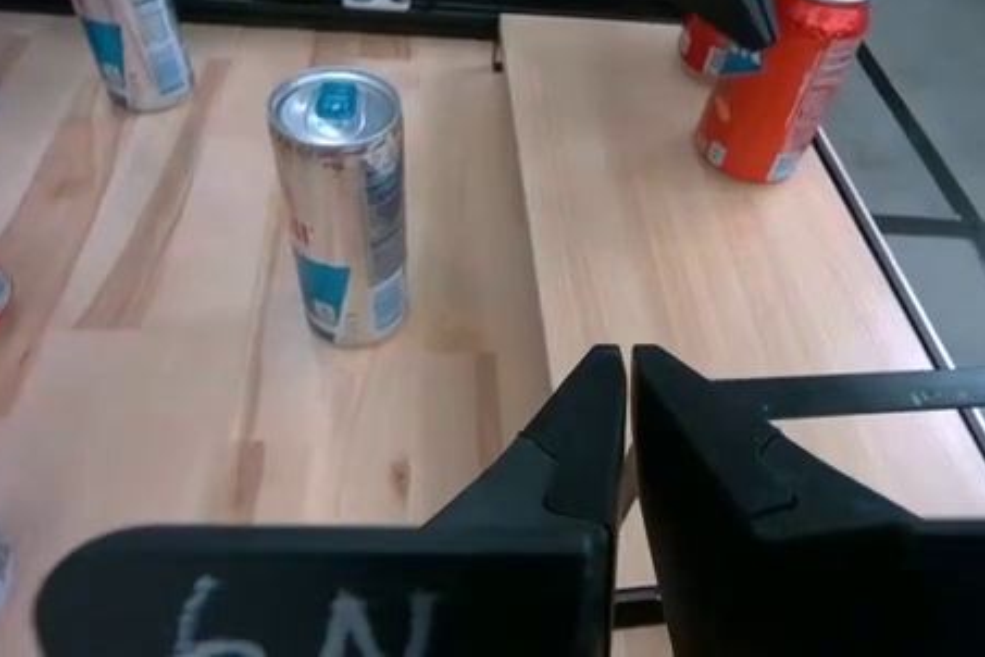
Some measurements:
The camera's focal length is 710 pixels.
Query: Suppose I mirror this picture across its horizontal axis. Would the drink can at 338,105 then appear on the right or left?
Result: Left
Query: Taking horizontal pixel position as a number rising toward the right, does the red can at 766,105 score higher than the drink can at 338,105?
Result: Yes
